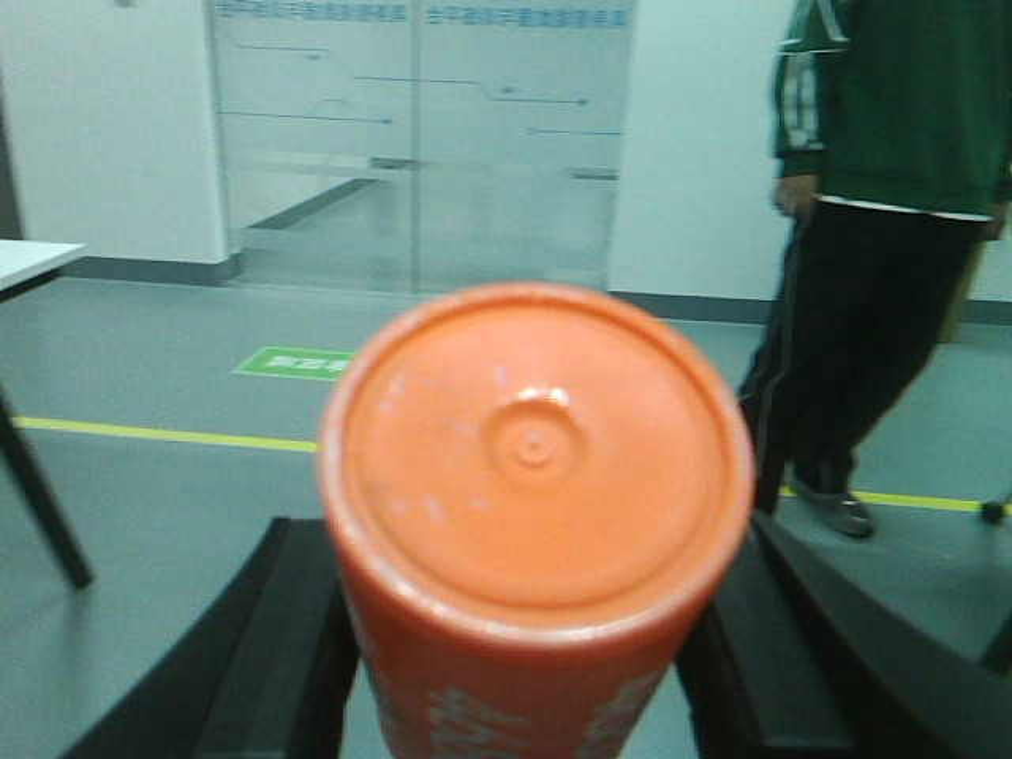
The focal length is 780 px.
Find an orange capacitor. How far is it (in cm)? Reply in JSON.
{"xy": [535, 459], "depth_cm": 8.7}
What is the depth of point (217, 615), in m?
0.086
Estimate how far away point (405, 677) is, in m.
0.085
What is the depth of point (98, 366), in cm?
264.0
